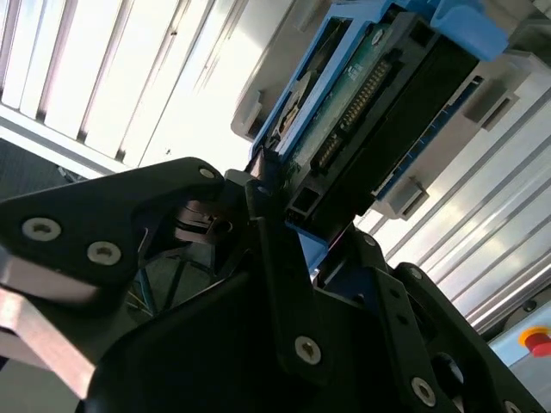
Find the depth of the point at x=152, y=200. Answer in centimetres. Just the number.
9.1
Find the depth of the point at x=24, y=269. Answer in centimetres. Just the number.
6.2
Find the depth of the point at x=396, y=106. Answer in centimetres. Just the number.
10.1
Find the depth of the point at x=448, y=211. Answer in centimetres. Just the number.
37.9
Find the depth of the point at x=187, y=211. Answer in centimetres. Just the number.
10.9
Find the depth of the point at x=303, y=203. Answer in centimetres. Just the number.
11.6
